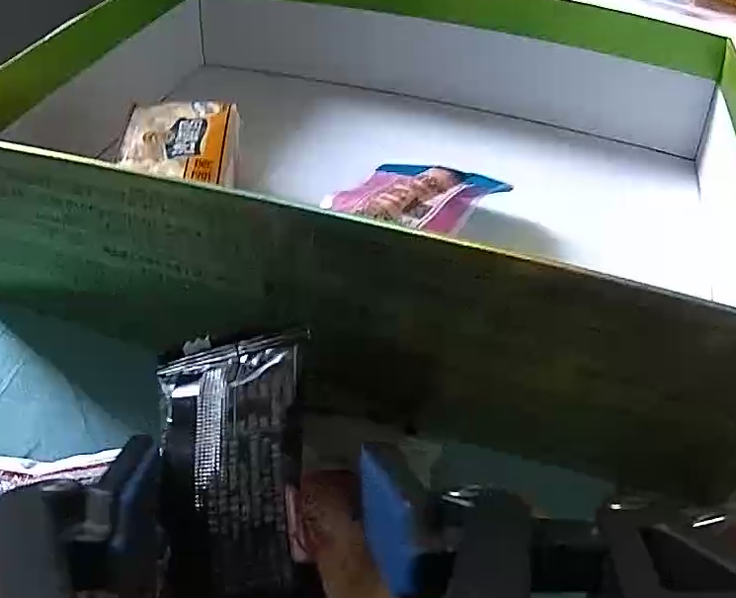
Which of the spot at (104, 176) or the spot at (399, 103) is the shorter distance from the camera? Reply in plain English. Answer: The spot at (104, 176) is closer.
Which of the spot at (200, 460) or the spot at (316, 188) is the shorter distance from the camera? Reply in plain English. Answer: The spot at (200, 460) is closer.
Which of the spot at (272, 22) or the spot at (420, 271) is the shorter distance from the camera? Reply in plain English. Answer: The spot at (420, 271) is closer.
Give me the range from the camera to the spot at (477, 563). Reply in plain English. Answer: Close to 7.8 cm.
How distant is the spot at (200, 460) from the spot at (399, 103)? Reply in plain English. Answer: About 25.7 cm apart.
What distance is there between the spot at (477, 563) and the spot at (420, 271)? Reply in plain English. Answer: Close to 10.4 cm.
